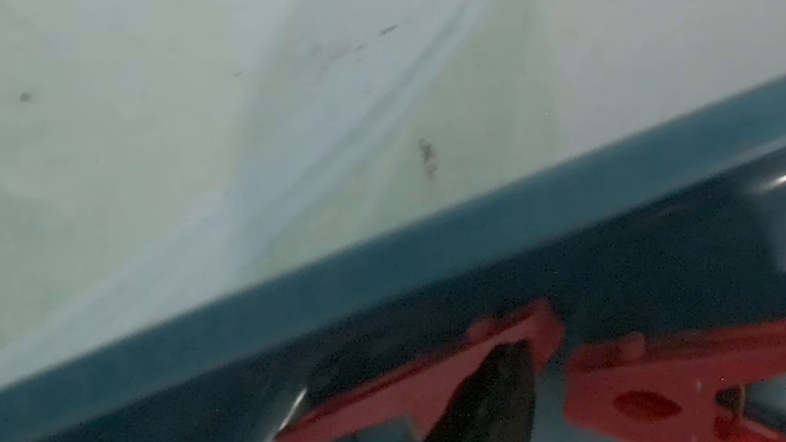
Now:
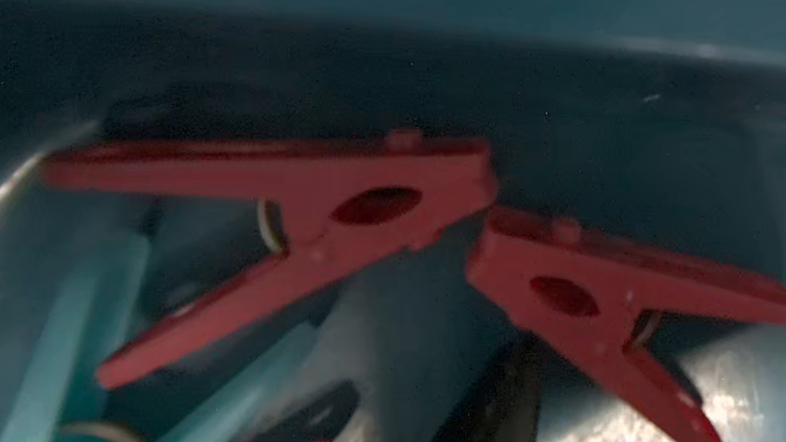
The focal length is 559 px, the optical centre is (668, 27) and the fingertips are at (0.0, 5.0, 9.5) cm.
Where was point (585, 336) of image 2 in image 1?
[678, 433]
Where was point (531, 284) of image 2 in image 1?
[615, 405]
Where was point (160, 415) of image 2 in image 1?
out of view
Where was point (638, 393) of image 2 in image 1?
out of view
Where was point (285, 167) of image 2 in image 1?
[410, 384]
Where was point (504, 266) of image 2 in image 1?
[589, 399]
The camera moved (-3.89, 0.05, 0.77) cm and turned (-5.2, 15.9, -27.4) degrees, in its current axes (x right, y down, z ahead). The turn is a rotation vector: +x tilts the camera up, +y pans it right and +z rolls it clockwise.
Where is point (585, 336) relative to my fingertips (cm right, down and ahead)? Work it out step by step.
Same point in image 1: (678, 433)
Lens distortion: small
With the camera's turn undone = (678, 433) rotated by (5.2, -15.9, 27.4) degrees = (345, 312)
Parallax in x = 345 - 585 = -240 px
Pixels from centre = 345 - 668 = -323 px
Depth = (focal length * move right - pixels from centre * move ahead) / parallax = (559 * (-3.89) - (-323) * 0.77) / (-240) = (-2174.51 - (-248.71)) / (-240) = -1925.8 / (-240) = 8.0 cm
Right of the camera ~ -1.2 cm
Down from the camera ~ 4.1 cm
Offset = (right, down, depth) - fingertips = (-1.2, 4.1, 8.0) - (0.0, 5.0, 9.5) = (-1.2, -0.9, -1.5) cm
Would the fingertips close on that exact spot? maybe
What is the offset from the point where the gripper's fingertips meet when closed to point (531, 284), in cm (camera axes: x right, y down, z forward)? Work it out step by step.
Same point in image 1: (615, 405)
Lens distortion: small
With the camera's turn undone = (615, 405) rotated by (5.2, -15.9, 27.4) degrees = (291, 267)
Parallax in x = 291 - 531 = -240 px
Pixels from centre = 291 - 668 = -377 px
Depth = (focal length * move right - pixels from centre * move ahead) / parallax = (559 * (-3.89) - (-377) * 0.77) / (-240) = (-2174.51 - (-290.29)) / (-240) = -1884.22 / (-240) = 7.9 cm
Right of the camera ~ -1.9 cm
Down from the camera ~ 3.4 cm
Offset = (right, down, depth) - fingertips = (-1.9, 3.4, 7.9) - (0.0, 5.0, 9.5) = (-1.9, -1.6, -1.6) cm
Would the fingertips close on that exact spot? no
